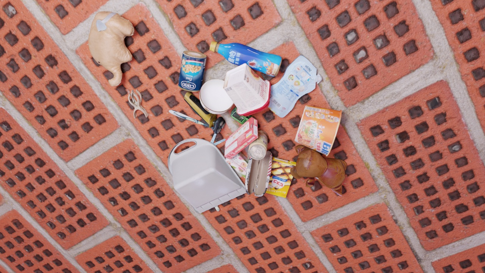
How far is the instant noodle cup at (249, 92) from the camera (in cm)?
104.8
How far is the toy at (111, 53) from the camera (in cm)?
108.6
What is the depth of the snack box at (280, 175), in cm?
123.6
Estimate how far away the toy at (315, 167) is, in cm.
115.7
